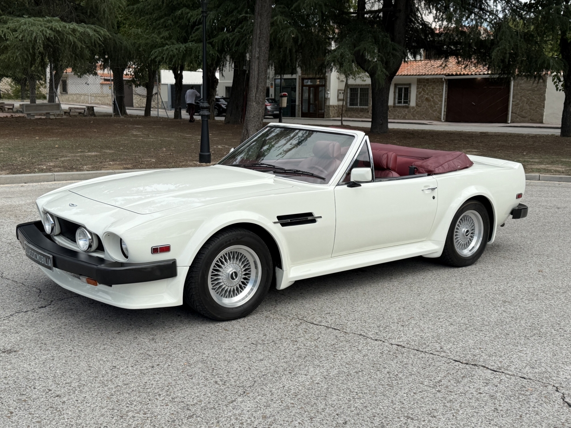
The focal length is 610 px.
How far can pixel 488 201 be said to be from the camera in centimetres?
620

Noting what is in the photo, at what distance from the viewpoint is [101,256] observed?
13.5 ft

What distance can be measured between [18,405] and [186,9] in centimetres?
2484

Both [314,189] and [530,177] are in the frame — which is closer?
[314,189]

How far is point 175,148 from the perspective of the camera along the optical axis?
17578 mm

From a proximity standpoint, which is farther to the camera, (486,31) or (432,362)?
(486,31)

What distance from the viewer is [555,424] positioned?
316 cm

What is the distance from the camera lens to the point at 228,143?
19.5 m

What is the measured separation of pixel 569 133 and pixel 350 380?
80.1ft

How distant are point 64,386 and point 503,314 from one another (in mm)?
3249

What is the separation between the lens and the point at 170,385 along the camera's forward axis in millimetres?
3469

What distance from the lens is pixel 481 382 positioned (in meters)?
3.60

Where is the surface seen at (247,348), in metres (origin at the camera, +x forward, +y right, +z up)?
(3.99, -0.25, -0.89)

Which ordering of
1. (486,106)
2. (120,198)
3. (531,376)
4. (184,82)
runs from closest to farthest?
(531,376)
(120,198)
(486,106)
(184,82)

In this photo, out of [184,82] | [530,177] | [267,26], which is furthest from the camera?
[184,82]

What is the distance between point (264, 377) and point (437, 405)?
3.28 feet

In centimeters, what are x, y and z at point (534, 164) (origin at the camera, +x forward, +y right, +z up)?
(1553, 634, 127)

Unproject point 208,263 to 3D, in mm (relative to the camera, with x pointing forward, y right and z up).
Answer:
(4211, -529, -344)

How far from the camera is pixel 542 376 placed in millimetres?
3709

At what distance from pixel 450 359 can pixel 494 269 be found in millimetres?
2467

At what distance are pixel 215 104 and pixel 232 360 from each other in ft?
139

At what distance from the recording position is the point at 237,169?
5.51m

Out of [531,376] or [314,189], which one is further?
[314,189]
